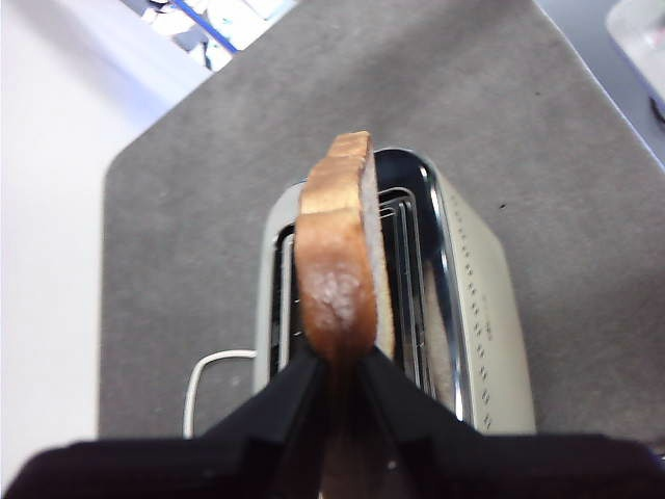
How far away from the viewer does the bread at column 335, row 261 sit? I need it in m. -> It's roughly 0.111 meters from the lens.
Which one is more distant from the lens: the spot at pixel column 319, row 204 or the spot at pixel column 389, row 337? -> I'd go with the spot at pixel column 389, row 337.
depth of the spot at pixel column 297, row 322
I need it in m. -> Maybe 0.354 meters.
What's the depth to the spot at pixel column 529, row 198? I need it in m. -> Somewhere near 0.460 meters.
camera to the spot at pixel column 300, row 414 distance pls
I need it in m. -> Around 0.086 meters.
